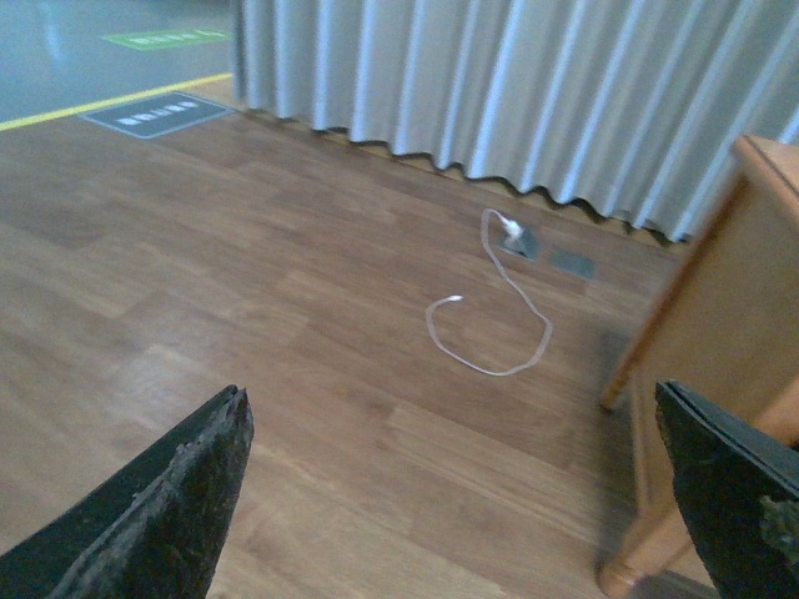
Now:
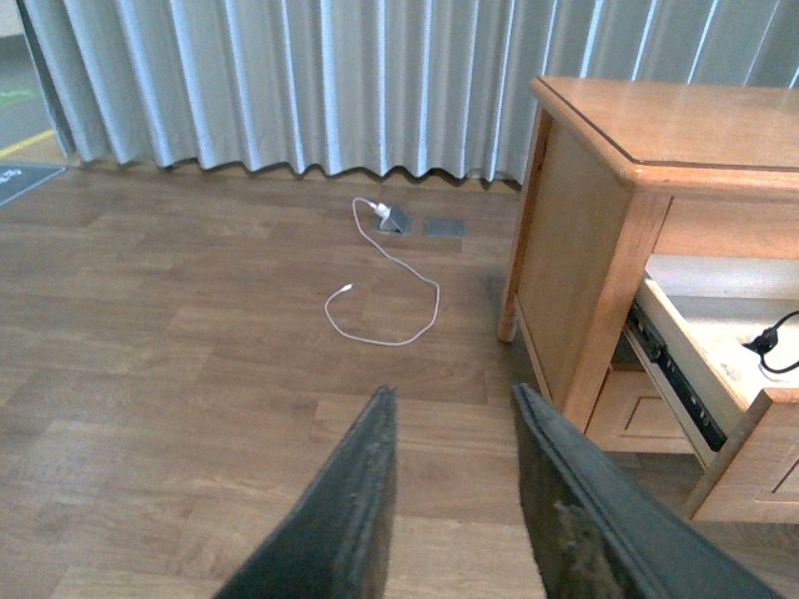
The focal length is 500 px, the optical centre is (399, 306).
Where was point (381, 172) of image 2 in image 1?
[521, 188]
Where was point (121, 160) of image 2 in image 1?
[281, 114]
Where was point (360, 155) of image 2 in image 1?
[504, 165]
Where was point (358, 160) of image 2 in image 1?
[502, 170]
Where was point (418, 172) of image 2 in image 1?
[560, 199]
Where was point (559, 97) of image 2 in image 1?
[771, 167]
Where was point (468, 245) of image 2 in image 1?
[593, 289]
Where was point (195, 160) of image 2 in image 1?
[345, 131]
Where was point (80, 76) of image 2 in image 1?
[268, 30]
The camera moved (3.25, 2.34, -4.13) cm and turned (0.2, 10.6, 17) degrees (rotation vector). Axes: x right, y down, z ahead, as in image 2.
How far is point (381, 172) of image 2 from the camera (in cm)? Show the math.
In image 1: (521, 188)
Lens distortion: small
With the camera's turn undone = (521, 188) rotated by (-0.2, -10.6, -17) degrees = (389, 176)
Disparity in x = 389 - 381 = 8 px, too small to triangulate
Depth by eye ≈ 179.0 cm
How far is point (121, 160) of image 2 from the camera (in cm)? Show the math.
In image 1: (281, 114)
Lens distortion: small
With the camera's turn undone = (281, 114) rotated by (-0.2, -10.6, -17) degrees = (123, 162)
Disparity in x = 123 - 121 = 2 px, too small to triangulate
Depth by eye ≈ 176.7 cm
